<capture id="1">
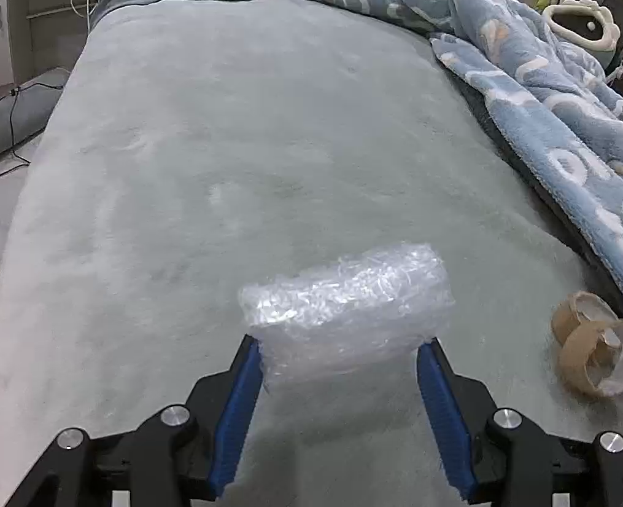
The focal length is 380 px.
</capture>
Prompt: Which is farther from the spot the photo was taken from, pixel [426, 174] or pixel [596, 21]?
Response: pixel [596, 21]

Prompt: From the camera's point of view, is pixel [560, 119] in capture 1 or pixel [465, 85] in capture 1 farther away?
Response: pixel [465, 85] in capture 1

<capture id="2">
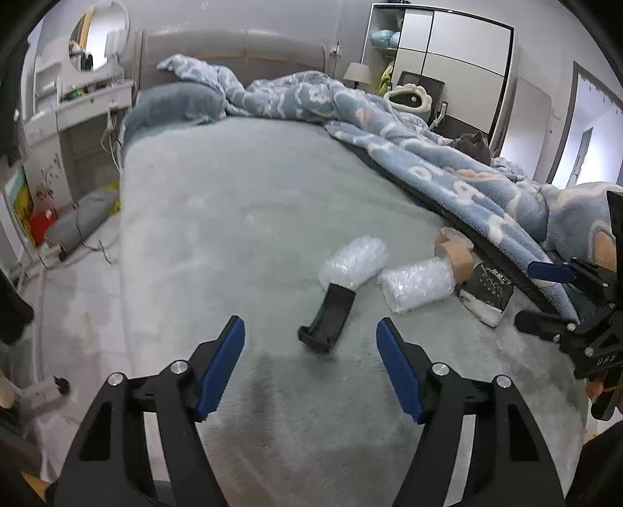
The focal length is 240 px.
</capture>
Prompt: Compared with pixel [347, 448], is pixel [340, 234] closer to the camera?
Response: no

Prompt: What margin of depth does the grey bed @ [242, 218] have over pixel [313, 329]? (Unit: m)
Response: 0.106

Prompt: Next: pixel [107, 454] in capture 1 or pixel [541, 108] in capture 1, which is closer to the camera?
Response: pixel [107, 454] in capture 1

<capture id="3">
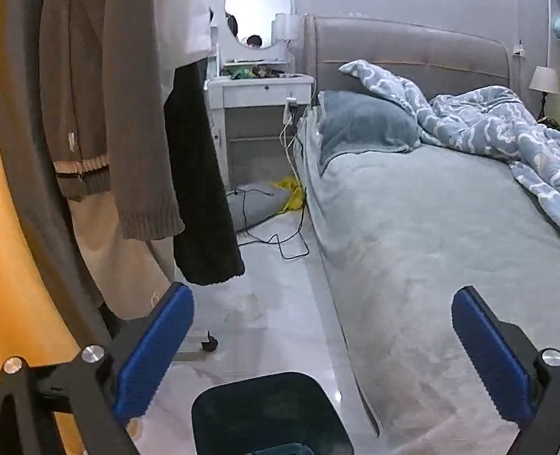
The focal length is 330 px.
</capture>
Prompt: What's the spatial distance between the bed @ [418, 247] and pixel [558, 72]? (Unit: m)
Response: 2.777

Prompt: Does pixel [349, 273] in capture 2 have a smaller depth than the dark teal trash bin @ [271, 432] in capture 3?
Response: yes

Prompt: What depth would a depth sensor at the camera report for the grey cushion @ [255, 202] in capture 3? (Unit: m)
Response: 1.606

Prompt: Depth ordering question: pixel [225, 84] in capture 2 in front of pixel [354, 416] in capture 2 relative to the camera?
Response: no

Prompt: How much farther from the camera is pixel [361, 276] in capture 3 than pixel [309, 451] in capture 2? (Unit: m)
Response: 0.585

